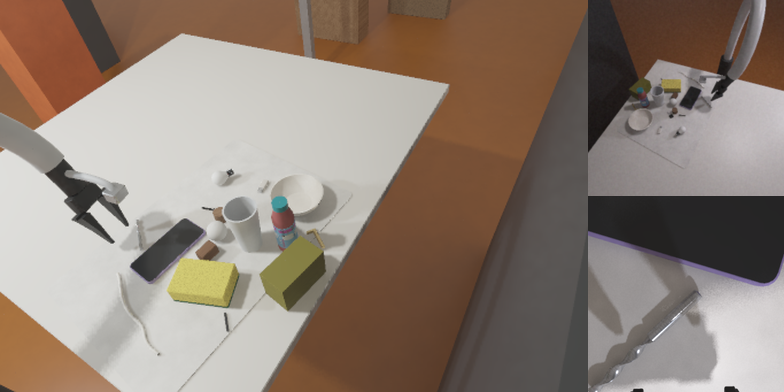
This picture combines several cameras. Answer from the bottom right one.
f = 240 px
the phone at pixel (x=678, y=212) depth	0.138 m.
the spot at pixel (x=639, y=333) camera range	0.148 m.
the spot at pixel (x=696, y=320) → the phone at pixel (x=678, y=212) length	0.066 m.
